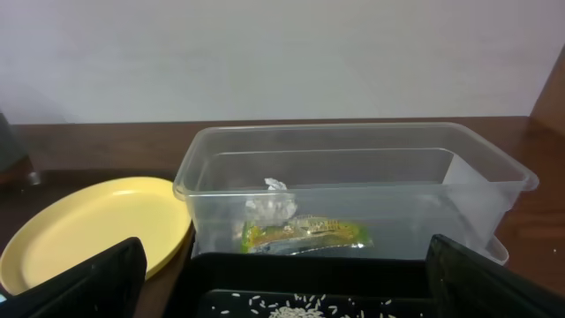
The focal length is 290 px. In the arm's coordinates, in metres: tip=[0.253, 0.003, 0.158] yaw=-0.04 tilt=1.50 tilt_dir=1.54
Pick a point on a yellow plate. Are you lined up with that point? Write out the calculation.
Yellow plate: at (126, 208)
Where the gripper would land, going straight down: below the image
Offset right in the image: about -0.206 m
Offset up in the image: about 0.224 m
Image right, in the arm's axes = (cos(yaw), sin(yaw)) = (cos(-0.04), sin(-0.04)) = (0.999, -0.040)
Image up, in the arm's axes = (-sin(yaw), cos(yaw)) = (0.040, 0.999)
Move = offset right * image right + offset up * image up = -0.206 * (0.999, -0.040) + 0.224 * (0.040, 0.999) = (-0.197, 0.232) m
New position = tip + move = (0.253, 0.003) + (-0.197, 0.232) = (0.056, 0.235) m
Length of the move = sqrt((-0.197)^2 + 0.232^2) = 0.304 m
Lined up (within 0.02 m)? 0.304 >= 0.02, so no
